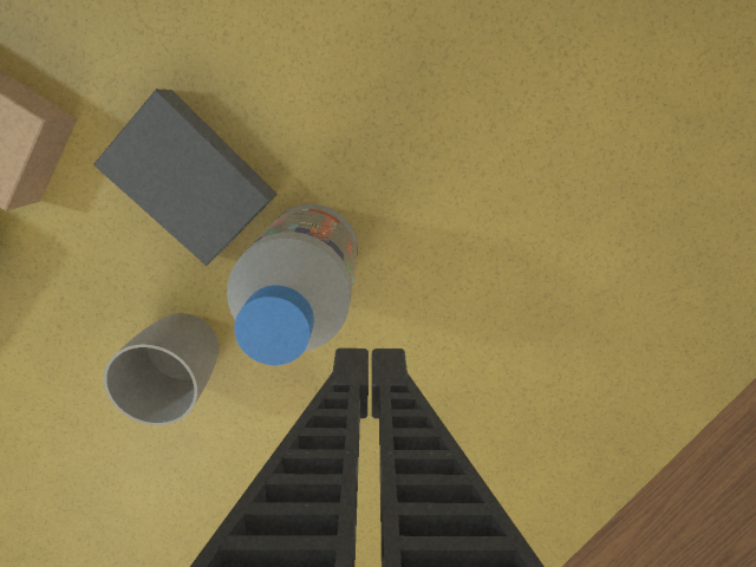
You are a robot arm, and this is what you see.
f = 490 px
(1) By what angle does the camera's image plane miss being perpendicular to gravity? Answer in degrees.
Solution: 20
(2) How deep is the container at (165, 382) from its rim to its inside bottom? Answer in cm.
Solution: 4.5
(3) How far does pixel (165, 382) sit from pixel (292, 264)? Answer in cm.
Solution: 17.1
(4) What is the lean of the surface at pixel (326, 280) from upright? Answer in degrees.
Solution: 33
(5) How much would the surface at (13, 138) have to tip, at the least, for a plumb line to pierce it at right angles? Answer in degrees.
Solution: 0
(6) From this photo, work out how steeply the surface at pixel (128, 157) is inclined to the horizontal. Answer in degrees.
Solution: 0
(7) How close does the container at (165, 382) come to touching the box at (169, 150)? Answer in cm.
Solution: 4.3
